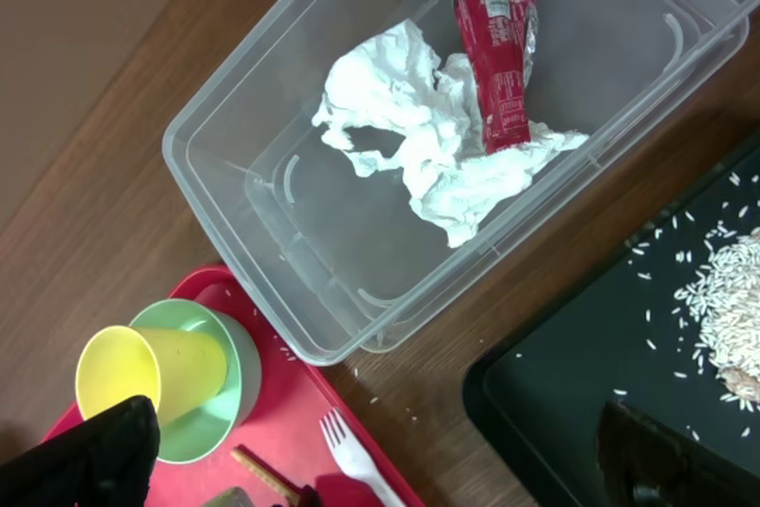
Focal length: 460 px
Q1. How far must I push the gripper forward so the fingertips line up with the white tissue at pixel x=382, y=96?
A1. 9.0 inches

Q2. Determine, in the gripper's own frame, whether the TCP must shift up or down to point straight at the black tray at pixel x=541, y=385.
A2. Down

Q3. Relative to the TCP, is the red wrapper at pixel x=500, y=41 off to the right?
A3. Yes

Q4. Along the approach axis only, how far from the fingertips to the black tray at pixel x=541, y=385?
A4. 6.4 inches

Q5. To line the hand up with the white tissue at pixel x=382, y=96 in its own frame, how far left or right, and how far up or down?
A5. 0.1 inches to the right, 1.6 inches up

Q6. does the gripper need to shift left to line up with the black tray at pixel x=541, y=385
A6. No

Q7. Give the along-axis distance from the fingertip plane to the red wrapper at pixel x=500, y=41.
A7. 9.9 inches

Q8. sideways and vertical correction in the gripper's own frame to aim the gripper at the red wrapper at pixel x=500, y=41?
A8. 3.1 inches to the right, 2.9 inches up

